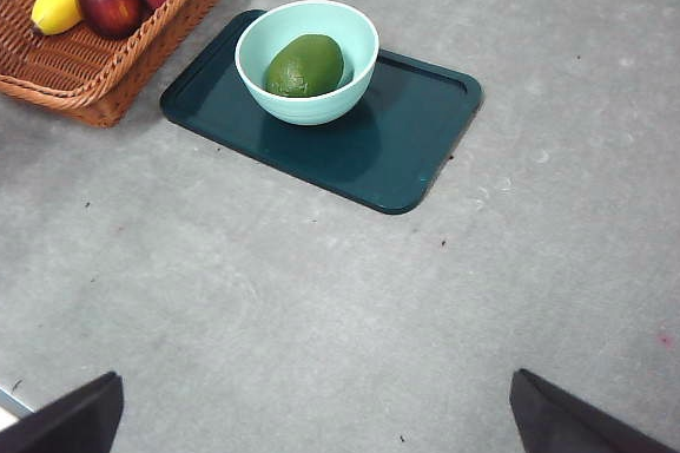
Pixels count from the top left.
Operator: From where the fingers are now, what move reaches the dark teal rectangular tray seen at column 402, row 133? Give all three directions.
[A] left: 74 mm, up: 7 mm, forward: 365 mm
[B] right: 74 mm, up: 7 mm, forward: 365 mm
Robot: B
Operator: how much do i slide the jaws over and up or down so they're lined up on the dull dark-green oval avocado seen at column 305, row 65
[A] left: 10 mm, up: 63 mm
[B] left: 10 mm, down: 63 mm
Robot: A
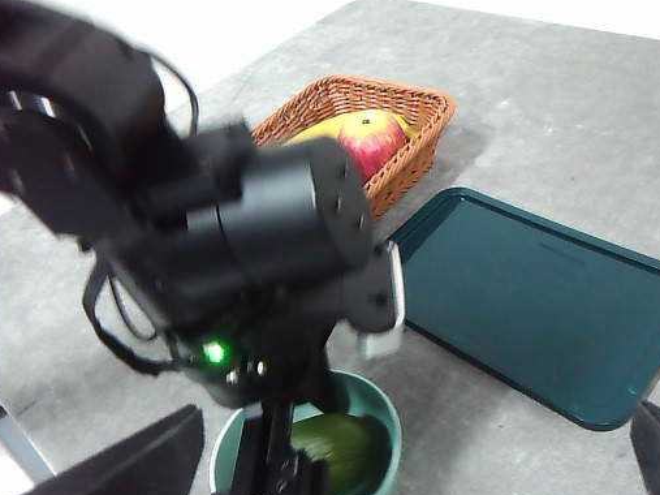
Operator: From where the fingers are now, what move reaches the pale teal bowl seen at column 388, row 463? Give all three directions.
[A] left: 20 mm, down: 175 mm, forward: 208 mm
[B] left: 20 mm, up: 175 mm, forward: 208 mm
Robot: A
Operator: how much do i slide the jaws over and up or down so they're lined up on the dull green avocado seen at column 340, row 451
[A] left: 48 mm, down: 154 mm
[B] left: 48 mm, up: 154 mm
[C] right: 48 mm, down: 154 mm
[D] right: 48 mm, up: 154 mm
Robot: A
